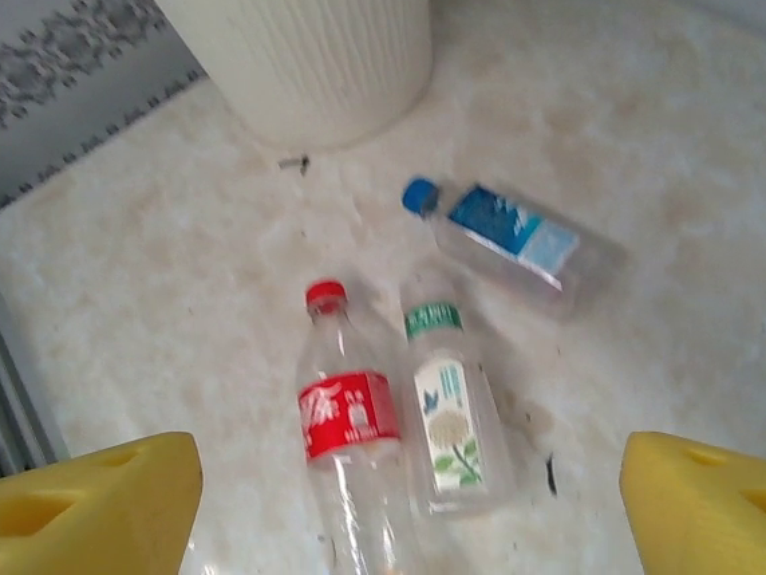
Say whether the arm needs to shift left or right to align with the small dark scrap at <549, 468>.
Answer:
right
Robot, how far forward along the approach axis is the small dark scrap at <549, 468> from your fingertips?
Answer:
18.4 centimetres
